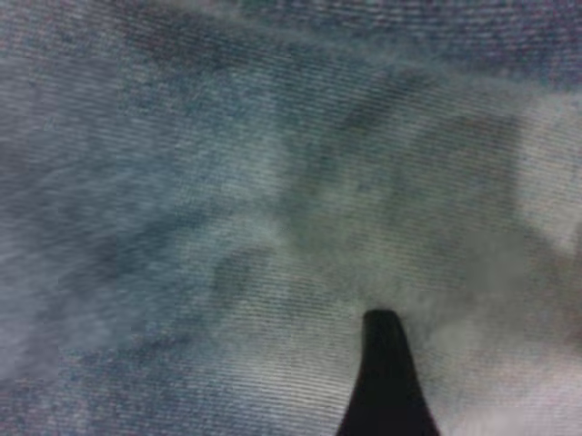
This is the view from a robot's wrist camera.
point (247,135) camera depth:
117 millimeters
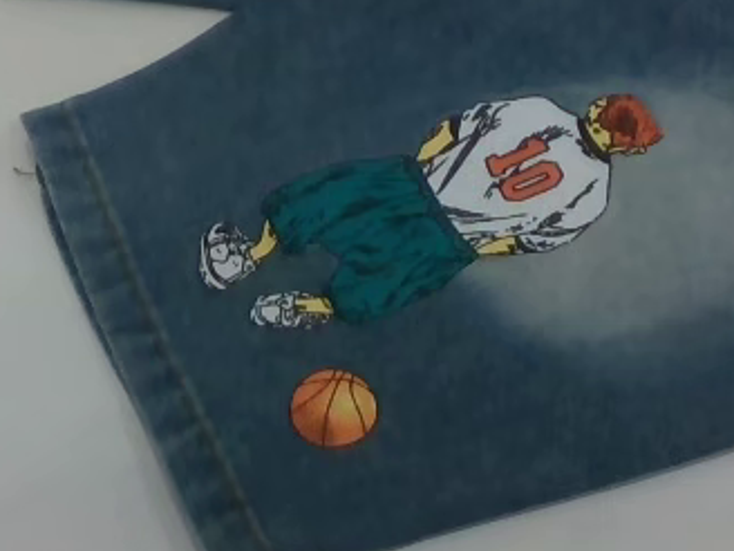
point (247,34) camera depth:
503 millimeters
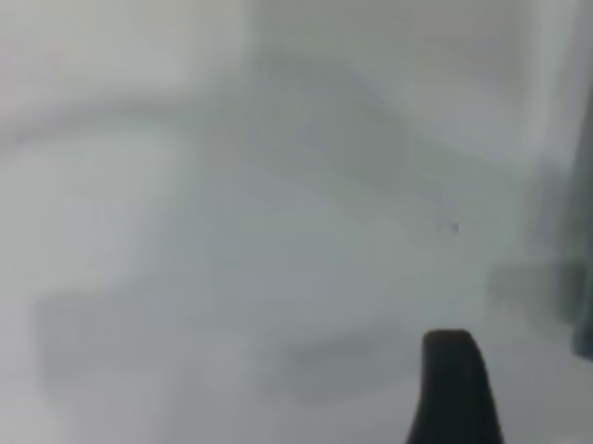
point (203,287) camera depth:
159 millimeters
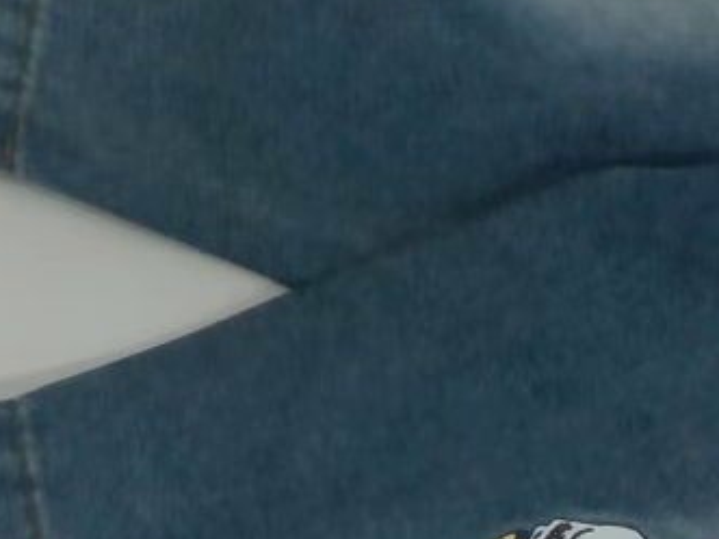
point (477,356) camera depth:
367 millimeters
